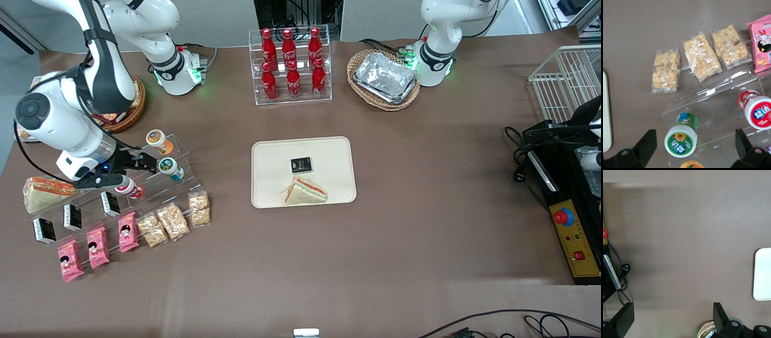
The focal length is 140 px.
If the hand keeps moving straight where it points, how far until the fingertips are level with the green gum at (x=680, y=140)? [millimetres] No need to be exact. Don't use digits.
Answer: Sixty-nine millimetres.
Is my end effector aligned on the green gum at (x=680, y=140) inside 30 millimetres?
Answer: No.
